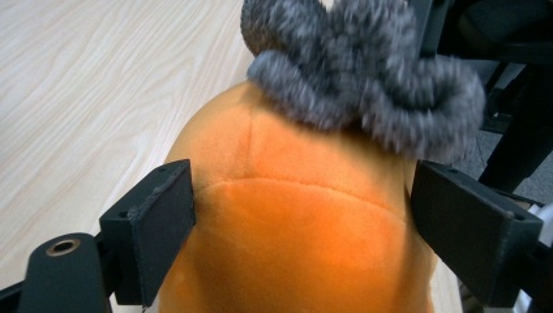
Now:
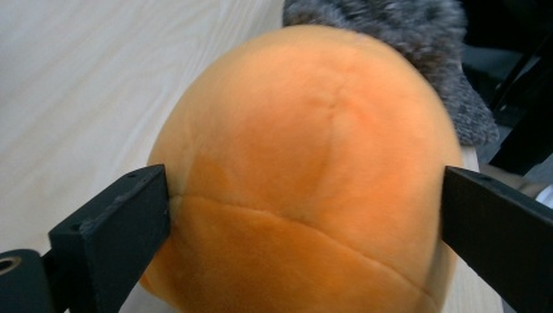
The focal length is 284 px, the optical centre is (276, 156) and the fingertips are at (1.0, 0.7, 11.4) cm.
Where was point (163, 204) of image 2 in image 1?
[104, 302]
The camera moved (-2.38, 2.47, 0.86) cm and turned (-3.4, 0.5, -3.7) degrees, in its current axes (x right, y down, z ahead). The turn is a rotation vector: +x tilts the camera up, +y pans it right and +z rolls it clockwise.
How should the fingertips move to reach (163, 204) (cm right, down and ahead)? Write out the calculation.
Match in image 1: (104, 302)
Lens distortion: small
With the camera's turn undone = (104, 302) rotated by (3.4, -0.5, 3.7) degrees = (97, 271)
Disparity in y = 271 - 204 = 67 px
Pixels from centre = 271 - 156 = 115 px
Depth = (focal length * move down - pixels from centre * move ahead) / disparity = (284 * 2.47 - 115 * 0.86) / 67 = (701.48 - 98.9) / 67 = 602.58 / 67 = 9.0 cm
Right of the camera = (x - centre x) * depth / focal length = (163 - 276) * 9.0 / 284 = -3.6 cm
Down from the camera = (y - centre y) * depth / focal length = (204 - 156) * 9.0 / 284 = 1.5 cm
From the fingertips = (right, down, depth) - fingertips = (-3.6, 1.5, 9.0) - (1.0, 0.7, 11.4) = (-4.6, 0.8, -2.4) cm
Between the fingers? maybe
